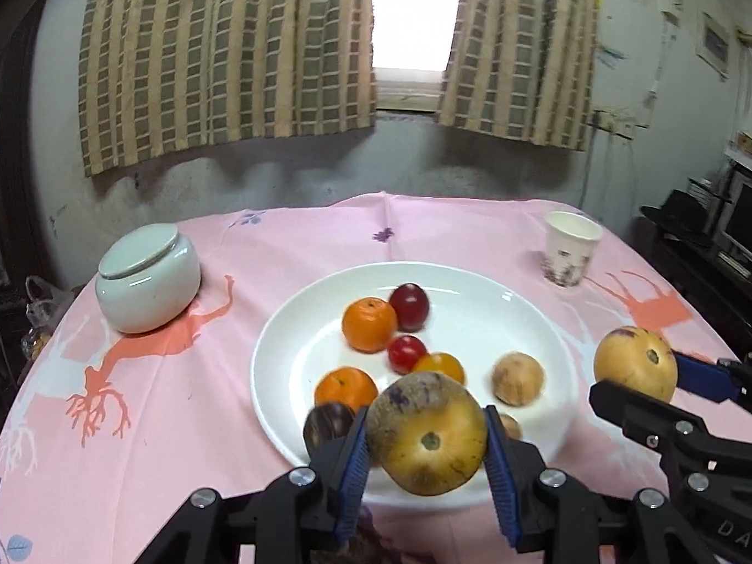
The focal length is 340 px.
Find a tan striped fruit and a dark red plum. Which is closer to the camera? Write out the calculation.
Tan striped fruit: at (518, 378), depth ≈ 24.0 cm
Dark red plum: at (408, 307), depth ≈ 29.5 cm
Comparison: 24.0 < 29.5
Closer: tan striped fruit
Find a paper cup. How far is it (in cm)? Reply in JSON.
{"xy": [571, 254], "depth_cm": 35.5}
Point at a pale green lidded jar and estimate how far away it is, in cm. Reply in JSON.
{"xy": [148, 278], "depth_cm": 25.0}
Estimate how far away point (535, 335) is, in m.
0.299
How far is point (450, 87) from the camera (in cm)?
67.9
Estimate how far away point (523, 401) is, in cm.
24.1
